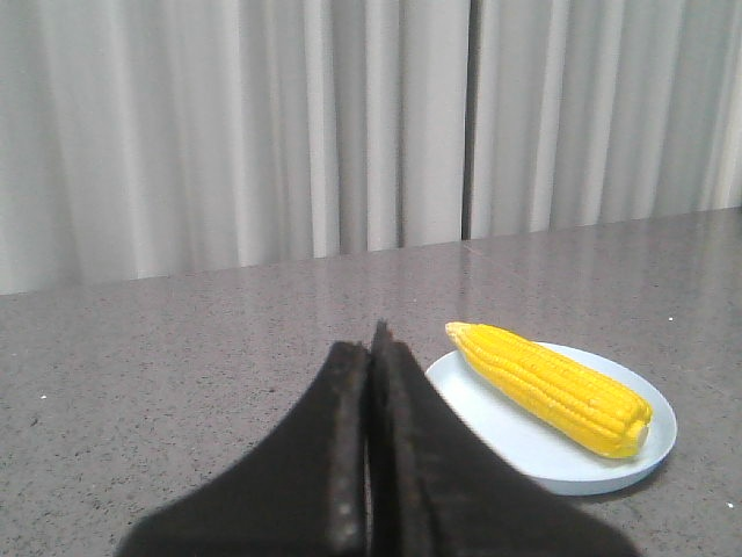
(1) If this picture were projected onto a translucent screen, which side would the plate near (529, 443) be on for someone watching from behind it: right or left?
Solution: Left
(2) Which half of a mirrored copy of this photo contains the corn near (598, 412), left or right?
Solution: Left
